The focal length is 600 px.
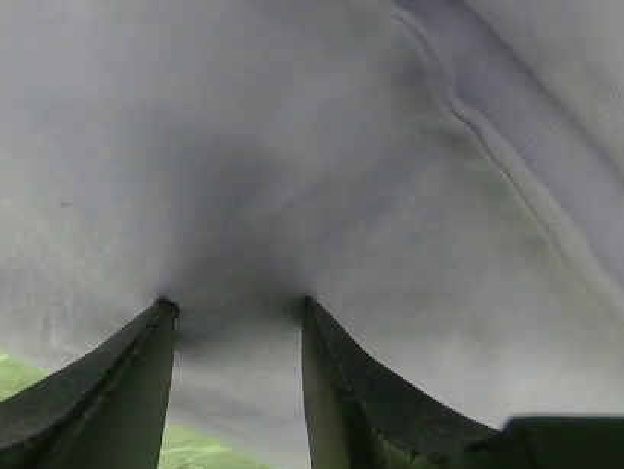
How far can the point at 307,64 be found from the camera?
108mm

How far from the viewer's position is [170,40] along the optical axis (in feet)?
0.333

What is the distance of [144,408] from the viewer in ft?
0.360

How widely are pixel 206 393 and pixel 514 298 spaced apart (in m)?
0.088

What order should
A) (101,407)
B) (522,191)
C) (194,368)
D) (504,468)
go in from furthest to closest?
1. (194,368)
2. (522,191)
3. (101,407)
4. (504,468)

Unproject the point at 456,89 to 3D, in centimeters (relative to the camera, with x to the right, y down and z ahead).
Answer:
(2.7, -2.7, 11.5)

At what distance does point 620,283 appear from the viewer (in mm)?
156

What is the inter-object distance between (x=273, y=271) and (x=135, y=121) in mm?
49

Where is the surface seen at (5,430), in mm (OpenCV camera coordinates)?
(-37, 24, 69)

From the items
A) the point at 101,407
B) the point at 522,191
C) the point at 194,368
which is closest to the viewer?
the point at 101,407

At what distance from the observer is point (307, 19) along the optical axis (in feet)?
0.336

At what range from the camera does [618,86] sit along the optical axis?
119mm

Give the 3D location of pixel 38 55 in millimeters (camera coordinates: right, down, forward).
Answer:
(-47, -31, 100)

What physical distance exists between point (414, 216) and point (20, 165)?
0.273 feet

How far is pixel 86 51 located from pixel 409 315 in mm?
99

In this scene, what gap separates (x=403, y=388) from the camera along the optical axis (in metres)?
0.093

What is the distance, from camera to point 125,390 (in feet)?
0.313

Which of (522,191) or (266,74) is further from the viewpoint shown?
(522,191)

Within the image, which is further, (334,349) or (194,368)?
(194,368)

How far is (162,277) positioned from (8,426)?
0.230 ft

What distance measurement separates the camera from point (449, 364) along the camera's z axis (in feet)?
0.563

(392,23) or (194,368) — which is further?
(194,368)
